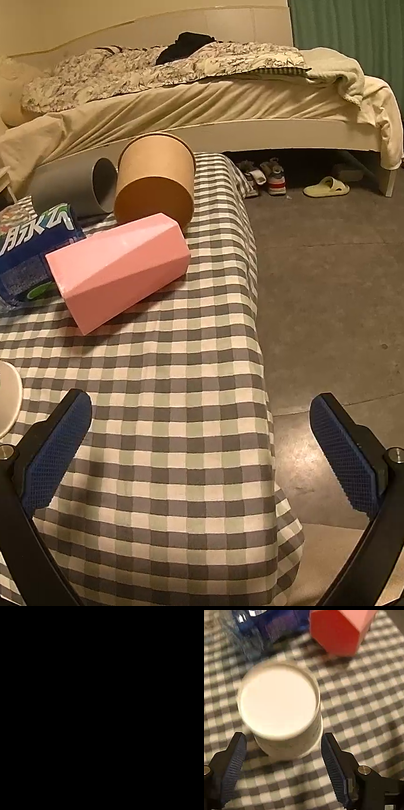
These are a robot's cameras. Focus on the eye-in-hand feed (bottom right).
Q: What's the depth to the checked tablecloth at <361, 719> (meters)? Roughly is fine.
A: About 0.19 m from the camera.
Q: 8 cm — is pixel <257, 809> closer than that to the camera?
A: no
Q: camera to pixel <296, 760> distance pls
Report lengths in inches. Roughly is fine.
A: About 7 in from the camera.
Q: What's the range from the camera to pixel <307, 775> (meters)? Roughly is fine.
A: 0.17 m or so.
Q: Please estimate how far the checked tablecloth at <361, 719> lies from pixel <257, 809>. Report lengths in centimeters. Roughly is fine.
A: The distance is about 14 cm.
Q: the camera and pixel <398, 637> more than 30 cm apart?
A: no
